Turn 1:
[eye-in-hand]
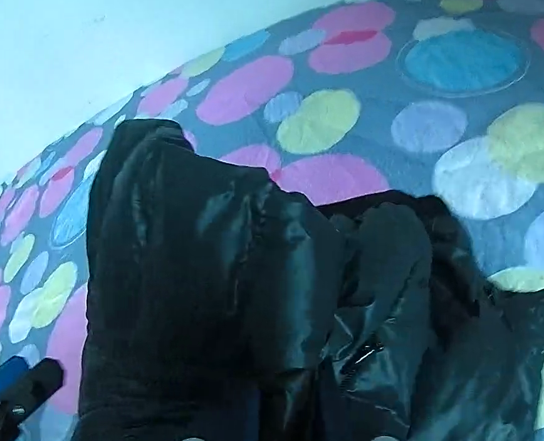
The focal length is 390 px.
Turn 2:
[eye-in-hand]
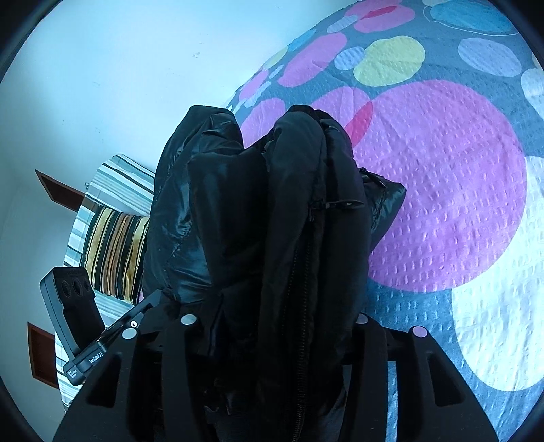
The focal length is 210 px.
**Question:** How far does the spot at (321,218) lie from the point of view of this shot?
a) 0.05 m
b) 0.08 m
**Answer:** b

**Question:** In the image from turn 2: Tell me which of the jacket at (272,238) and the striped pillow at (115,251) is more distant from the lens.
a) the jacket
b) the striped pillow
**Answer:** b

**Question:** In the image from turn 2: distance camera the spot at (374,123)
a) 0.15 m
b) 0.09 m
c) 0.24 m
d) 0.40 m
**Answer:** a

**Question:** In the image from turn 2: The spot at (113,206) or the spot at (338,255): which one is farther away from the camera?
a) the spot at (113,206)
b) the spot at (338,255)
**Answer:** a

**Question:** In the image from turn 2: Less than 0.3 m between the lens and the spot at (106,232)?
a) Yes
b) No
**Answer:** b

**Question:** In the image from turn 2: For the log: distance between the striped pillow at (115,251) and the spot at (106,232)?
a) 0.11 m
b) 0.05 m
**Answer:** a

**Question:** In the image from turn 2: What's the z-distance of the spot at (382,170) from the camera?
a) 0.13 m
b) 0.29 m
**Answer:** a

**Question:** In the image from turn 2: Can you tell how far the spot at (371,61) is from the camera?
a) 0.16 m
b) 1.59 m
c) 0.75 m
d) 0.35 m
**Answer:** a

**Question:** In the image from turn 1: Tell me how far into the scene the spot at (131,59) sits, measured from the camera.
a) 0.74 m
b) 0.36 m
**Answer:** a

